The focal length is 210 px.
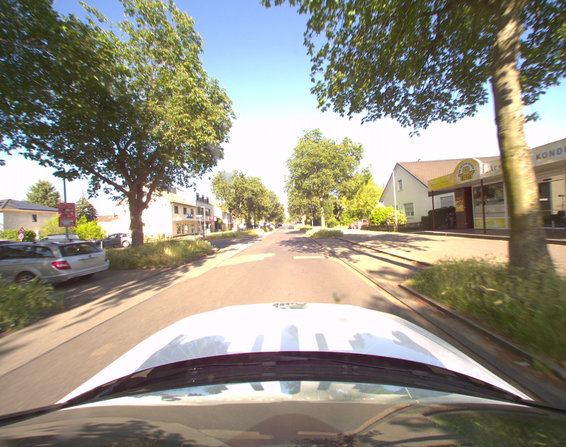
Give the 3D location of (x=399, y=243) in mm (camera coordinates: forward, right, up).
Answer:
(10794, 5762, -1092)

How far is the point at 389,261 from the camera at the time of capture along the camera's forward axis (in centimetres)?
738

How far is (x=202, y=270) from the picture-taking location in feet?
26.3

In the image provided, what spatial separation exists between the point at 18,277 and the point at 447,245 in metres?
13.7

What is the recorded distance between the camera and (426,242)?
10278 mm

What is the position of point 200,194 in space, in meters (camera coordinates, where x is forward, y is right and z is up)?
(50.96, -20.76, 6.51)

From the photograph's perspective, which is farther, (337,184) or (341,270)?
(337,184)

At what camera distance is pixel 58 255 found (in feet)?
20.4

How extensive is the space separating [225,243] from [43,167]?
1258 cm

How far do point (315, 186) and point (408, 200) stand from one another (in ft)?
30.5

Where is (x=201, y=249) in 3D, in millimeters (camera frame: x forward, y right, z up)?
(12489, -5073, -1605)

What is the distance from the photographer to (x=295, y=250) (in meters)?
11.8

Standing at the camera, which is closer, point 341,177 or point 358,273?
point 358,273

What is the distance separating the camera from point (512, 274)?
3383mm

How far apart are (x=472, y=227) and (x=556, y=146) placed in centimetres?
691

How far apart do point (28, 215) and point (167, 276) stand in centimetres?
4513

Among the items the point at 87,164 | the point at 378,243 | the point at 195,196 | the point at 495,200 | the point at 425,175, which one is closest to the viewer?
the point at 87,164

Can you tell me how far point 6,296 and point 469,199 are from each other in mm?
19462

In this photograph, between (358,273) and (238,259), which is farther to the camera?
(238,259)

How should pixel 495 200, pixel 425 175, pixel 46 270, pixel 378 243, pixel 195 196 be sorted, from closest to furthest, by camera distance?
pixel 46 270 → pixel 378 243 → pixel 495 200 → pixel 425 175 → pixel 195 196

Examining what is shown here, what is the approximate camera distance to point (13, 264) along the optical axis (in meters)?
6.11

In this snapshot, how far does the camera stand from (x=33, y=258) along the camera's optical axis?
20.5ft

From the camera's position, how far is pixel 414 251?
8.51 m
